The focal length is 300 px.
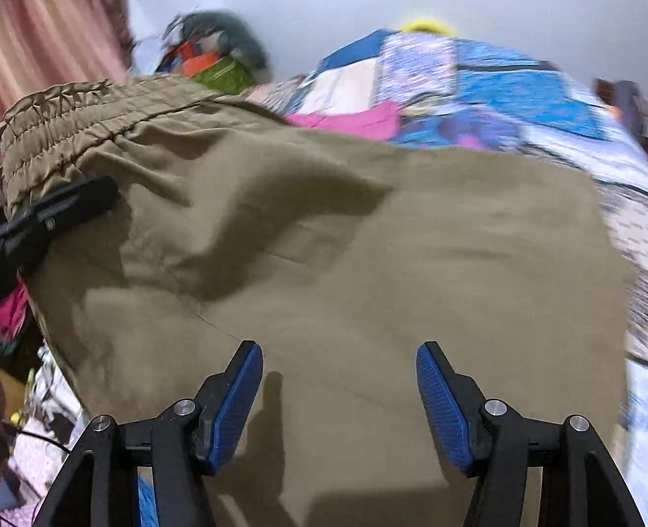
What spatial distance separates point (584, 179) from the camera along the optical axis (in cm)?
18.8

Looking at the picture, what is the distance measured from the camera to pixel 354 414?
0.120m

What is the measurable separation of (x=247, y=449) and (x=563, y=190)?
0.282m

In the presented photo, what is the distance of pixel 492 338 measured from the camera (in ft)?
0.430

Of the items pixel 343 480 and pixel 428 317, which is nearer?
pixel 343 480

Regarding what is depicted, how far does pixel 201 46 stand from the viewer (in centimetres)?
124.3

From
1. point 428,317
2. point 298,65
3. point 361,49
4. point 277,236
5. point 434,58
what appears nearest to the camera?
point 428,317

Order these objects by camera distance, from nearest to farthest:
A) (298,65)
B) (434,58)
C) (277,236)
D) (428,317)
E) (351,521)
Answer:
(351,521), (428,317), (277,236), (434,58), (298,65)

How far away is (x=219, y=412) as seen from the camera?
70 mm

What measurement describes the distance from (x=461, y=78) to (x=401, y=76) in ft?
0.406

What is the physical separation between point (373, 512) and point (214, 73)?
1723mm

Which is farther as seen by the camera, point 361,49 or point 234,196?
point 361,49

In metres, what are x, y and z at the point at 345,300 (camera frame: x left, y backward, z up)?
(-0.011, -0.158, -0.019)

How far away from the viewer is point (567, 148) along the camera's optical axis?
0.254 meters

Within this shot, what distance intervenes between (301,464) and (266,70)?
1887mm

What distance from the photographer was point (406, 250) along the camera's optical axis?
0.173m

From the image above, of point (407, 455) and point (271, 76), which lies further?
point (271, 76)

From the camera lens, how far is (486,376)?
0.392 feet

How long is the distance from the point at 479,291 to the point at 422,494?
0.107 m

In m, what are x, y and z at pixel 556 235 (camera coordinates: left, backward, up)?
(-0.157, -0.160, 0.020)

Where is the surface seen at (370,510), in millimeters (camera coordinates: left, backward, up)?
(-18, -92, -100)

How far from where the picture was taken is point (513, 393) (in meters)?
0.111

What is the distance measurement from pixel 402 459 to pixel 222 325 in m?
0.107
